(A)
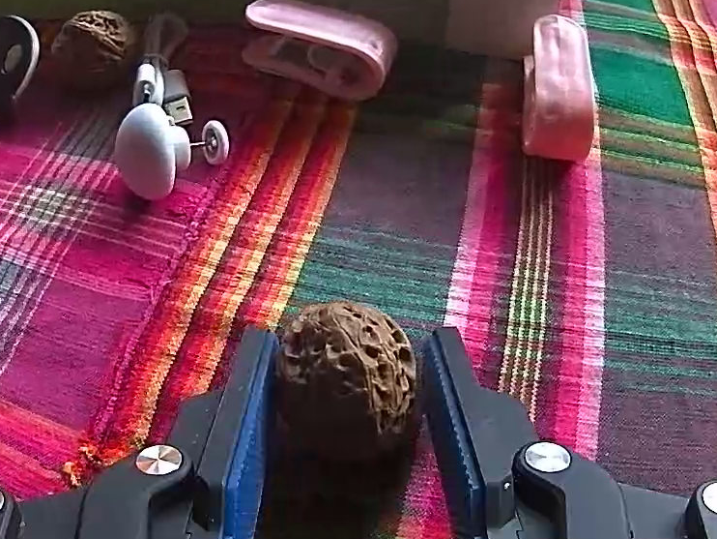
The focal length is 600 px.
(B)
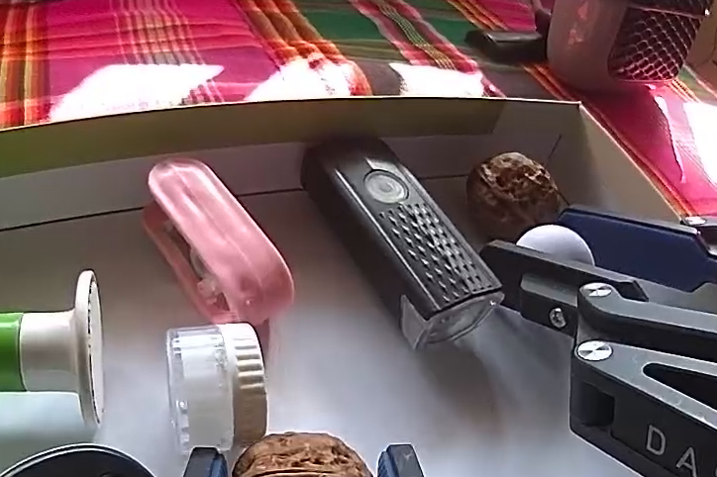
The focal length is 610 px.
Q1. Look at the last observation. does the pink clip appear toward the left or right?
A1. left

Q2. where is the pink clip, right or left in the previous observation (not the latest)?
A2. right

